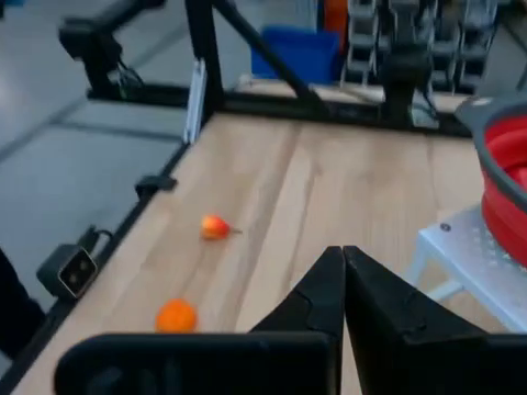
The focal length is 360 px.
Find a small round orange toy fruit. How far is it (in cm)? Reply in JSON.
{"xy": [176, 319], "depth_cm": 35.7}
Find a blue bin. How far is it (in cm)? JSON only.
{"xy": [305, 47], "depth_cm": 232.6}
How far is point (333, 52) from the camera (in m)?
2.213
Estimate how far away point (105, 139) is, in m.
2.085
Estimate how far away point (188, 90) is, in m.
0.742
